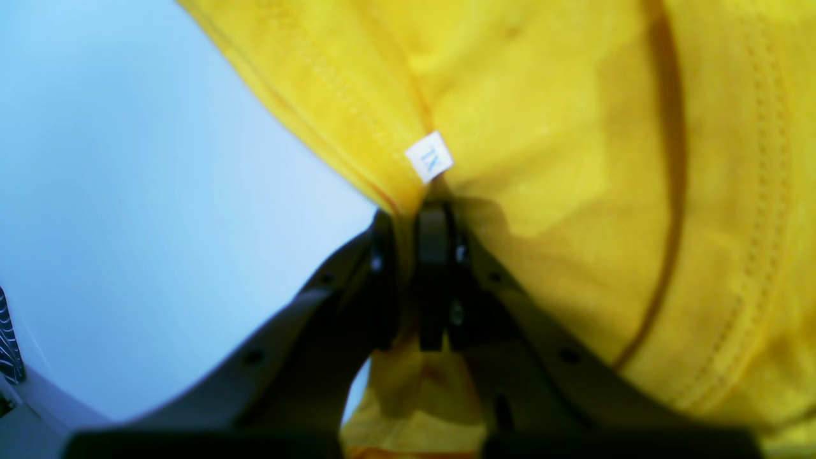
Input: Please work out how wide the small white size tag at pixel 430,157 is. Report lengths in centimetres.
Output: 1.2 cm
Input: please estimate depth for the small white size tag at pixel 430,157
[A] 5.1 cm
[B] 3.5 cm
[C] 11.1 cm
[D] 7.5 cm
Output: C
